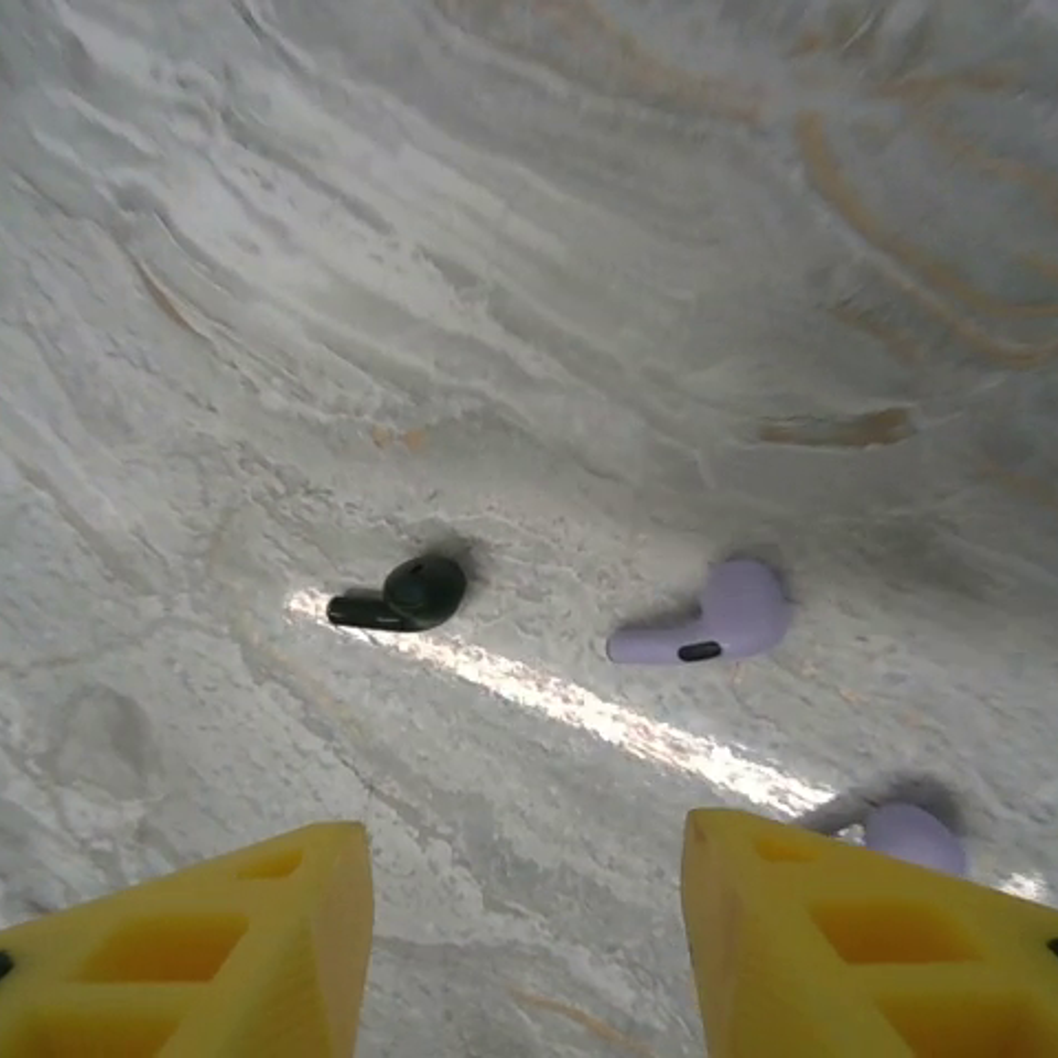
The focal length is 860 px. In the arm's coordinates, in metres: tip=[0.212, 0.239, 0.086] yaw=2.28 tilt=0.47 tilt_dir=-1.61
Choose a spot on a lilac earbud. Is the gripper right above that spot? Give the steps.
Lilac earbud: at (708, 620)
Going straight down, the gripper lands at: (657, 672)
Offset right in the picture ≈ 0.010 m
Offset up in the picture ≈ 0.014 m
Picture right, in the arm's axes = (cos(yaw), sin(yaw)) = (cos(2.28), sin(2.28)) = (-0.651, 0.759)
Picture up, in the arm's axes = (-sin(yaw), cos(yaw)) = (-0.759, -0.651)
Move = offset right · picture right + offset up · picture up = 0.010 · (-0.651, 0.759) + 0.014 · (-0.759, -0.651) = (-0.017, -0.002) m
Goal = tip + move = (0.212, 0.239) + (-0.017, -0.002) = (0.195, 0.237) m
Distance to move = √((-0.017)² + (-0.002)²) = 0.017 m
Lined up (within 0.02 m)? 0.017 < 0.02, so yes
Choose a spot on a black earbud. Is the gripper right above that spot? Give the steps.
Black earbud: at (404, 594)
Going straight down, the gripper lands at: (657, 672)
Offset right in the picture ≈ -0.044 m
Offset up in the picture ≈ 0.016 m
Picture right, in the arm's axes = (cos(yaw), sin(yaw)) = (cos(2.28), sin(2.28)) = (-0.651, 0.759)
Picture up, in the arm's axes = (-sin(yaw), cos(yaw)) = (-0.759, -0.651)
Move = offset right · picture right + offset up · picture up = -0.044 · (-0.651, 0.759) + 0.016 · (-0.759, -0.651) = (0.017, -0.044) m
Goal = tip + move = (0.212, 0.239) + (0.017, -0.044) = (0.229, 0.195) m
Distance to move = √(0.017² + (-0.044)²) = 0.047 m
Lined up (within 0.02 m)? 0.047 ≥ 0.02, so no
